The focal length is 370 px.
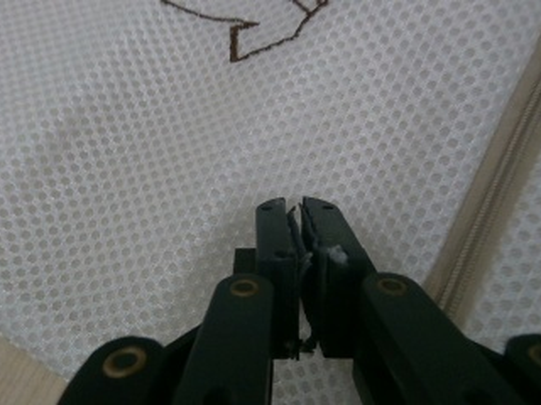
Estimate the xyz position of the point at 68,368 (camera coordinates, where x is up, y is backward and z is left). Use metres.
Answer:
(-0.053, -0.114, 0.064)

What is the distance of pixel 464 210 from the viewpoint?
0.414ft

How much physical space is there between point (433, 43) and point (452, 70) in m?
0.013

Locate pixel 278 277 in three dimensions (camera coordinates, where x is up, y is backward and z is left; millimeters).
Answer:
(-16, -78, -2)

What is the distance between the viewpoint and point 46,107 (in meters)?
0.147

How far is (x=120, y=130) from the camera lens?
0.146 metres

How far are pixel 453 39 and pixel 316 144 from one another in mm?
64

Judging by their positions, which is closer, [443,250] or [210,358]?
[210,358]

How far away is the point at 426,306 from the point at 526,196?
85 millimetres

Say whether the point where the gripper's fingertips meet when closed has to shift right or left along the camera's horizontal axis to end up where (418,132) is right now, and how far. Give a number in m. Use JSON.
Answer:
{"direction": "right", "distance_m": 0.046}

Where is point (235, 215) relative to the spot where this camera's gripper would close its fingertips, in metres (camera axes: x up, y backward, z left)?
(0.003, -0.010, 0.020)

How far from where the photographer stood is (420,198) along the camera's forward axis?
0.426ft

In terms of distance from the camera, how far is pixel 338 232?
3.38 inches

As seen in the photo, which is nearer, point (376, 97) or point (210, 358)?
point (210, 358)

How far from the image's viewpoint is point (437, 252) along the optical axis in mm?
126

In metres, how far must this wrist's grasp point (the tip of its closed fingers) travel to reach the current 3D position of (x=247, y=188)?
0.024

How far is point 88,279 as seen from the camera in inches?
5.34

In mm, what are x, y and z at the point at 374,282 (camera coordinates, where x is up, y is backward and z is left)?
(-15, -70, -20)

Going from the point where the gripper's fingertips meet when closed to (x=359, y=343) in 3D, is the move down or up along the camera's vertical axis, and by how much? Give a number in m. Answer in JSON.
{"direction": "down", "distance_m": 0.021}

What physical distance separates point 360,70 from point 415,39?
0.023 m

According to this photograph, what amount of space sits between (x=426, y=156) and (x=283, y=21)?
0.079m

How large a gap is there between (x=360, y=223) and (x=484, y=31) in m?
0.088

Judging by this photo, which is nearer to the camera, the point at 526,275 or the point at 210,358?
the point at 210,358

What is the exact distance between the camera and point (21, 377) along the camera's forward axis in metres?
0.135

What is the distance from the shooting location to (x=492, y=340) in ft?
0.360
